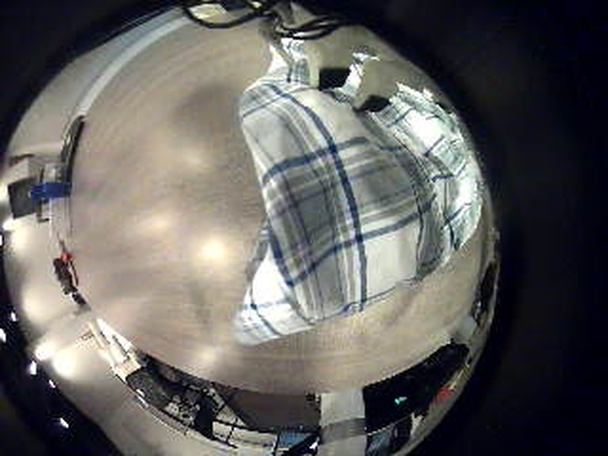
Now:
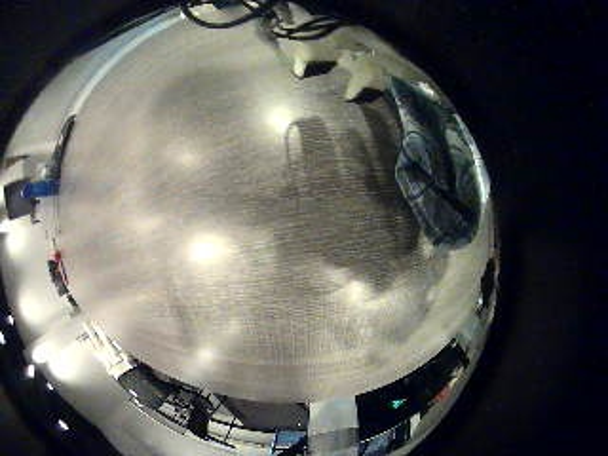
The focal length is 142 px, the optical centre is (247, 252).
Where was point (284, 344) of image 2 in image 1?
[296, 339]
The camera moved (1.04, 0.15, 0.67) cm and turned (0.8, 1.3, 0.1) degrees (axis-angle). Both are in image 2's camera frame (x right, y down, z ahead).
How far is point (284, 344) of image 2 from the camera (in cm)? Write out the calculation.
In image 1: (296, 339)
Lens distortion: too large to triangulate
Depth by eye ≈ 9.7 cm
